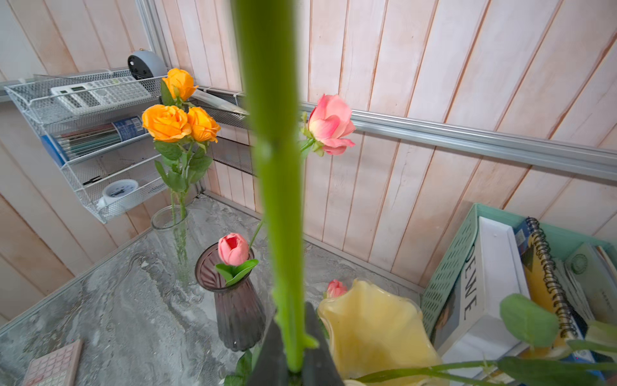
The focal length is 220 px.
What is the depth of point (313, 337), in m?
0.07
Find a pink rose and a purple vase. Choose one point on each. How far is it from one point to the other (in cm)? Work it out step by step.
Pink rose: pixel (331, 125), depth ≈ 27.5 cm
Purple vase: pixel (241, 315), depth ≈ 40.9 cm
Gap in the image plane ≈ 33.4 cm
Depth gap = 40.9 − 27.5 = 13.4 cm
Distance = √(gap in the image plane² + depth gap²) = √(33.4² + 13.4²) = 36.0 cm
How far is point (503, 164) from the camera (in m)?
0.38
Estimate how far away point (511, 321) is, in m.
0.19
